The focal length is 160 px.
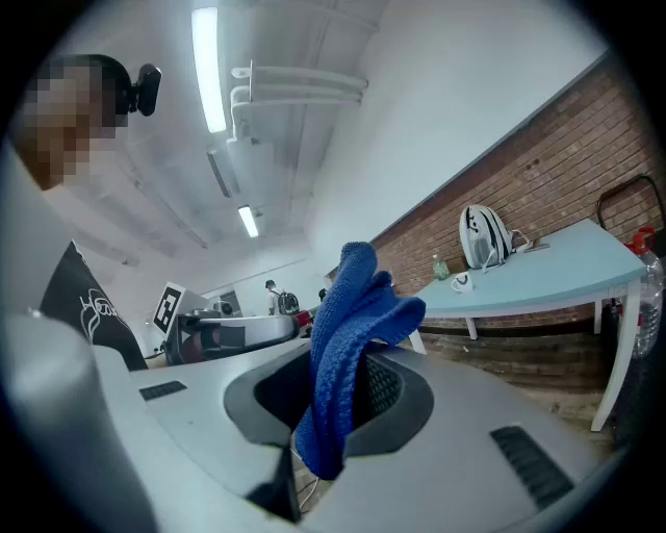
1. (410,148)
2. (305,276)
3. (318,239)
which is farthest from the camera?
(305,276)

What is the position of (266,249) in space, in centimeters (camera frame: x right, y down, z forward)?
(-194.4, -43.4, 434.9)

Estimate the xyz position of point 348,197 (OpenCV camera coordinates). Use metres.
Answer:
(0.211, -0.993, 2.218)

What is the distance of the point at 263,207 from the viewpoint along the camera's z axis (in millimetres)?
3140

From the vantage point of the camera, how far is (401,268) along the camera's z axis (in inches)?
76.94

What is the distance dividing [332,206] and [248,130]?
1757 mm

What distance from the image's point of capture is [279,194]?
9.594 feet

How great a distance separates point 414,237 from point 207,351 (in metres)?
1.84

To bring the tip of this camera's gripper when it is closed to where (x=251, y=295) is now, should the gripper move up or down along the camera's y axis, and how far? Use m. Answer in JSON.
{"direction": "down", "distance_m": 0.805}

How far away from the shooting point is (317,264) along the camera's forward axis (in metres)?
4.61

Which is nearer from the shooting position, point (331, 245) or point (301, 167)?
point (301, 167)

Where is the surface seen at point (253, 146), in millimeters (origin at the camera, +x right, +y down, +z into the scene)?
(-918, -1349, 1431)

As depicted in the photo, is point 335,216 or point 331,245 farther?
point 331,245

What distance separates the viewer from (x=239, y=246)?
4.11 meters

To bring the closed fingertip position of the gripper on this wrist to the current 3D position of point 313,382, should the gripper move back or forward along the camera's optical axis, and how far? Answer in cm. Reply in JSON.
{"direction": "back", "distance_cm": 2.2}

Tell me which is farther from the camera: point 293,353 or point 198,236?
point 198,236

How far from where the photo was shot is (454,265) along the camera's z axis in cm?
105.8

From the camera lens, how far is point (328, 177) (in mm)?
2489

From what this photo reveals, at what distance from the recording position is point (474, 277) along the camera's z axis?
788 mm

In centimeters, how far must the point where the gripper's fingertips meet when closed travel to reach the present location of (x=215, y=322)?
13.0

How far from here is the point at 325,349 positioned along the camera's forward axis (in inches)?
3.55

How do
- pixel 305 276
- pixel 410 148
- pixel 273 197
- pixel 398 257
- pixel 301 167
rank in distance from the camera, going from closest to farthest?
pixel 410 148 < pixel 398 257 < pixel 301 167 < pixel 273 197 < pixel 305 276

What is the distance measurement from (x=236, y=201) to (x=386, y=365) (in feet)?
11.59

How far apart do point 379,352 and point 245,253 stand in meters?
4.81

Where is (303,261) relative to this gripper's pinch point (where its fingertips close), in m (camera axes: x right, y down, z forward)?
(-0.895, -0.125, 4.480)

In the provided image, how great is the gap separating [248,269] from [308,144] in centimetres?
351.0

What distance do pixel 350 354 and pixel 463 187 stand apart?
1.51 meters
